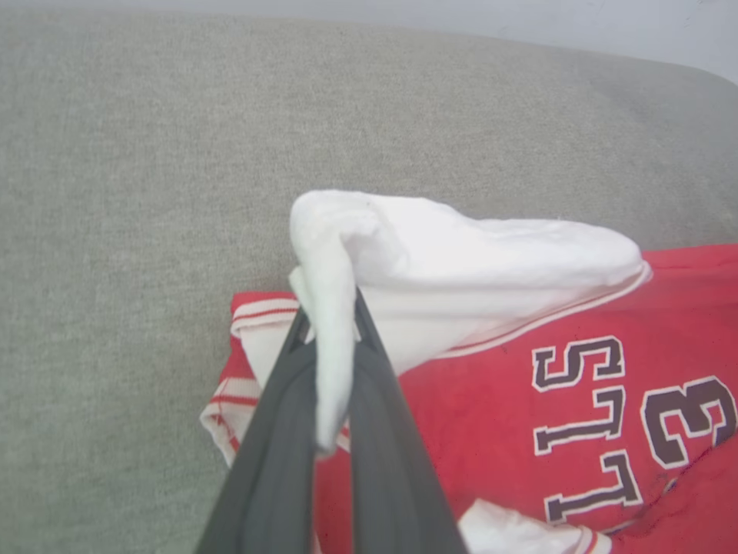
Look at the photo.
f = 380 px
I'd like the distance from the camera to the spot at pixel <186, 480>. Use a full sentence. The spot at pixel <186, 480> has a depth from the camera of 6.0 inches.
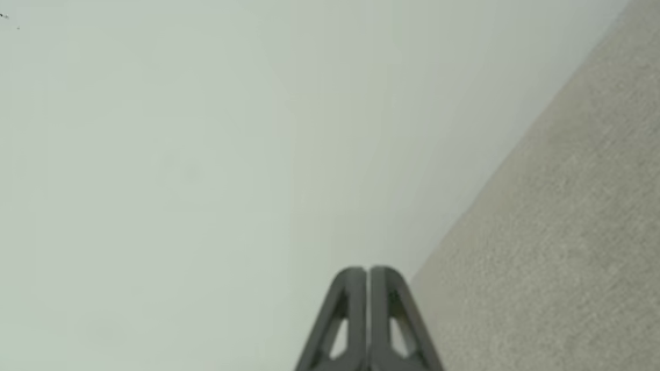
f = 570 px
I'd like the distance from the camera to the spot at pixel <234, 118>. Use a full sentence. The spot at pixel <234, 118> has a depth from the camera of 22.4 inches.
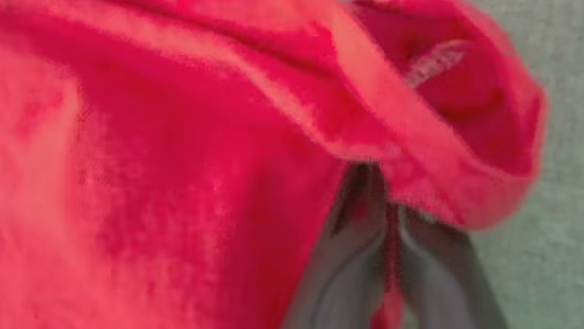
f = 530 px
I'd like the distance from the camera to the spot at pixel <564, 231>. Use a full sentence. The spot at pixel <564, 231> has a depth from the camera of 4.3 inches.
